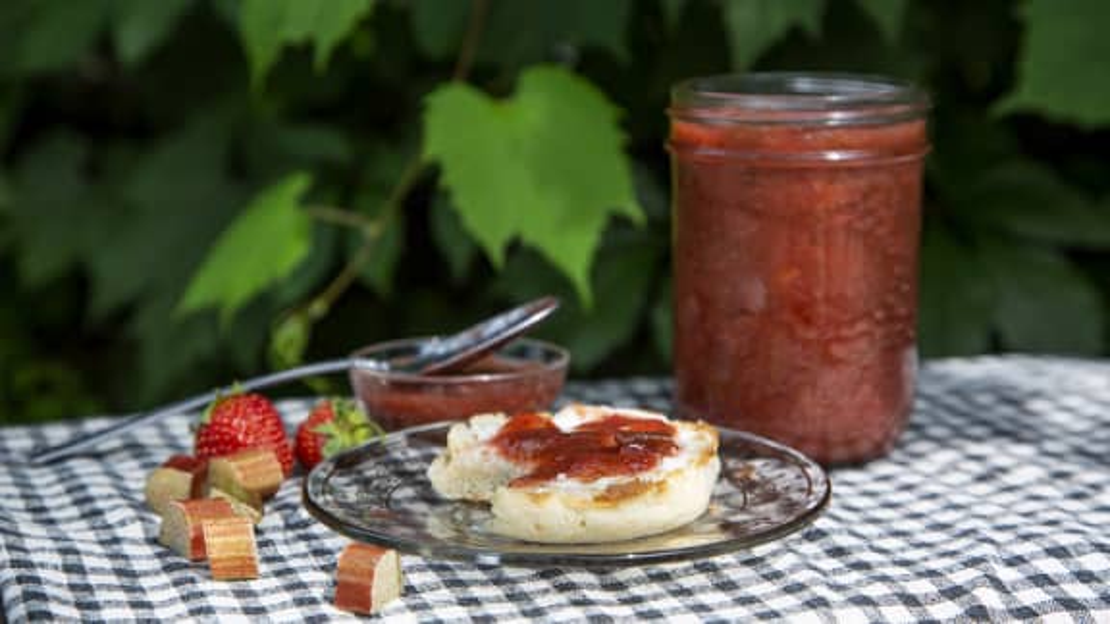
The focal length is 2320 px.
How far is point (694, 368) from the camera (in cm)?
83.0
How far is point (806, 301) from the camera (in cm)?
80.0
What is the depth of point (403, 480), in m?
0.755
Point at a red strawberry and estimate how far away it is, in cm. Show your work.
Pixel: (243, 428)
Edges: (201, 422), (288, 438)
Size in the image = sqrt((288 - 201)^2 + (438 - 422)^2) = 88 px
Physical size: about 3.0 cm
Distance from the camera = focal length * physical size / size in the image = 2320 * 3.0 / 88 = 79.1 cm
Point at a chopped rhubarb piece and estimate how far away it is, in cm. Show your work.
Pixel: (191, 524)
Edges: (164, 544), (226, 501)
Size in the image = sqrt((226 - 164)^2 + (544 - 501)^2) = 75 px
Physical size: about 2.3 cm
Distance from the camera = focal length * physical size / size in the image = 2320 * 2.3 / 75 = 71.1 cm
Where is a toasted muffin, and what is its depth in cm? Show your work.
Pixel: (579, 470)
Edges: (428, 470), (717, 474)
Size in the image = sqrt((717 - 428)^2 + (474 - 470)^2) = 289 px
Physical size: about 8.8 cm
Distance from the camera = focal length * physical size / size in the image = 2320 * 8.8 / 289 = 70.6 cm
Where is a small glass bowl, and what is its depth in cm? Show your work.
Pixel: (459, 390)
Edges: (355, 393), (565, 374)
Size in the image = sqrt((565 - 355)^2 + (393 - 374)^2) = 211 px
Physical size: about 7.4 cm
Distance from the camera = focal length * physical size / size in the image = 2320 * 7.4 / 211 = 81.4 cm
